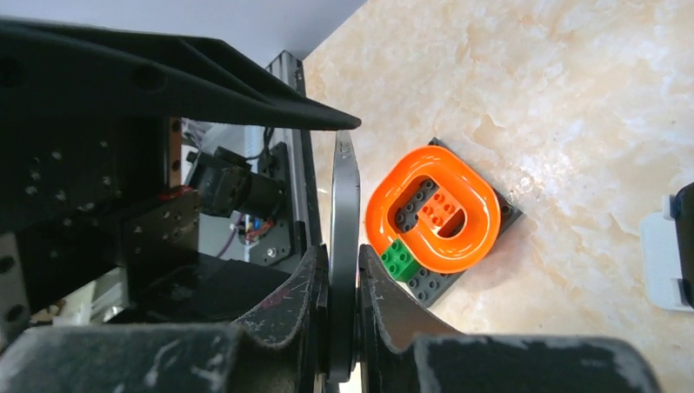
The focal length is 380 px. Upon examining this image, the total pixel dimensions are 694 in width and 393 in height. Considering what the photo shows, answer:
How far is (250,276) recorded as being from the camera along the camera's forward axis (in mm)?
199

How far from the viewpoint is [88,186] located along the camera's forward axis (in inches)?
5.47

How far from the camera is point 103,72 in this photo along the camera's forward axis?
0.11 meters

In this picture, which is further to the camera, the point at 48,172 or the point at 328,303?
the point at 48,172

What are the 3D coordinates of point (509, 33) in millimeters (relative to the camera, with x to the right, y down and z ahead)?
(170, -170, 389)

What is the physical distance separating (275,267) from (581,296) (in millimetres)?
388

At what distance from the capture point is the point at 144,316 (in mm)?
165

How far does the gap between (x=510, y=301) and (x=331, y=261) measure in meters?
0.26

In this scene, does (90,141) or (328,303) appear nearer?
(328,303)

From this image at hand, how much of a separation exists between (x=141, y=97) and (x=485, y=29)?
0.40m

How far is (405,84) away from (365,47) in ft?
0.39

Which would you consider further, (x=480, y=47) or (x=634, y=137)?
(x=480, y=47)

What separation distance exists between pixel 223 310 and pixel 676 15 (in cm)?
38.8

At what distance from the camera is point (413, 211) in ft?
1.30

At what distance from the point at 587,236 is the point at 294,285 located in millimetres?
276

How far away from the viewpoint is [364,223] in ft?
1.35

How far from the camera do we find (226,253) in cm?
64.5

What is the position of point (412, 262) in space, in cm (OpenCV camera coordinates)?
(6.3, 6.3, 35.9)

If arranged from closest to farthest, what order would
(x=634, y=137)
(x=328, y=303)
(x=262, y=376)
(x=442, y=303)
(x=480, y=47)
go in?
(x=262, y=376)
(x=328, y=303)
(x=634, y=137)
(x=442, y=303)
(x=480, y=47)

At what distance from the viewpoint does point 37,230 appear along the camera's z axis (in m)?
0.14

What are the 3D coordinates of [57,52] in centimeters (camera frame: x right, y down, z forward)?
(-7.6, -3.8, 10.0)

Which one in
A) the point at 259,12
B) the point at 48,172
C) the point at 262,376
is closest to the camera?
the point at 262,376

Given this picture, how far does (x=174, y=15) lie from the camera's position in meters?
0.63
